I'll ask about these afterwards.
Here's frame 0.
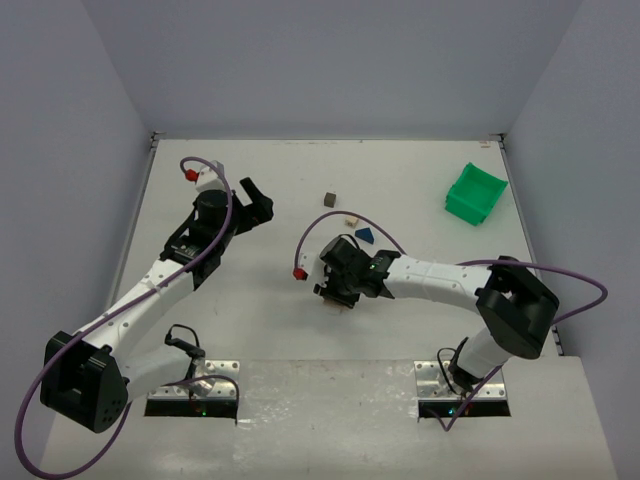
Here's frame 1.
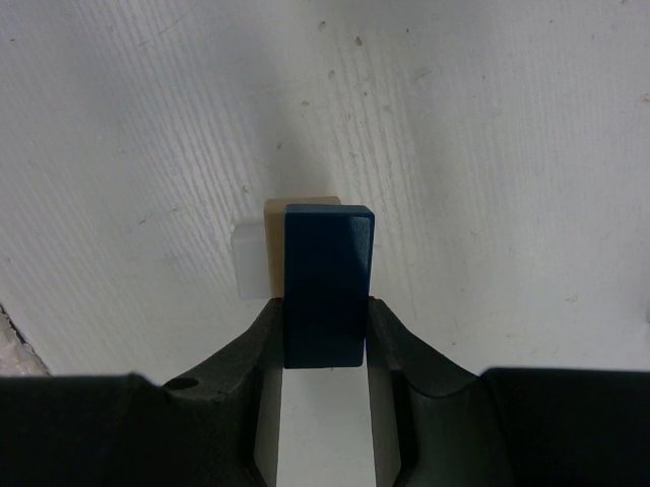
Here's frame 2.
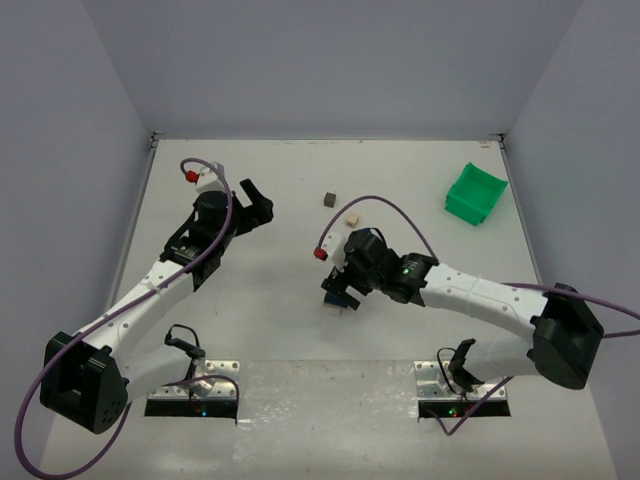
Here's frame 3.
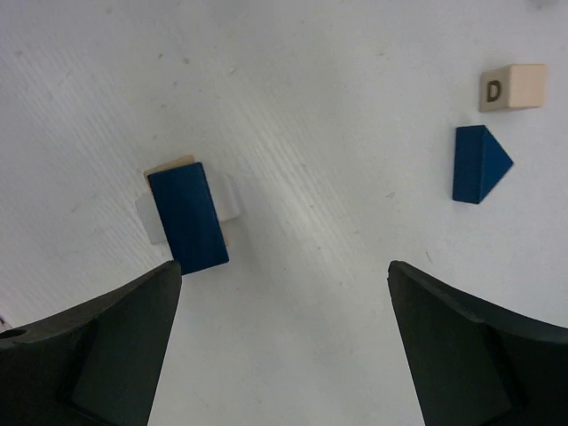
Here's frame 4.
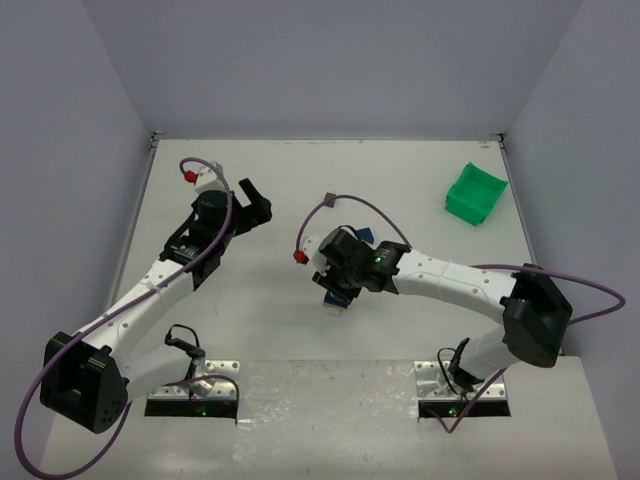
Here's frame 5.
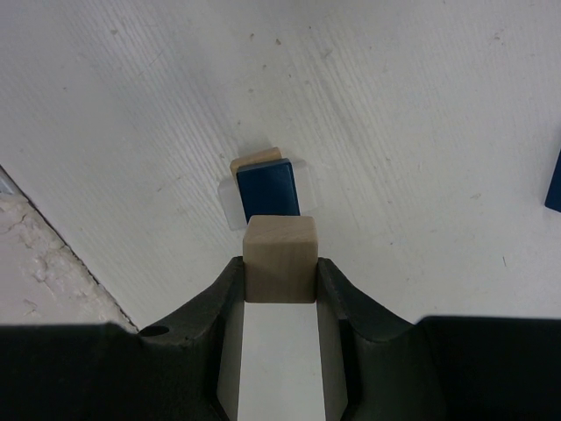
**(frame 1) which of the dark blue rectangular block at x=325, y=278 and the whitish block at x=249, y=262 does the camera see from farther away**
the whitish block

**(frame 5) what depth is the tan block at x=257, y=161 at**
190 millimeters

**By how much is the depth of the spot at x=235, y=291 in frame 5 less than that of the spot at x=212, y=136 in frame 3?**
122 millimeters

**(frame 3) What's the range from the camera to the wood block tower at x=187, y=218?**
189 millimeters

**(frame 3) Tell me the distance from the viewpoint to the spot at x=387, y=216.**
263 millimeters

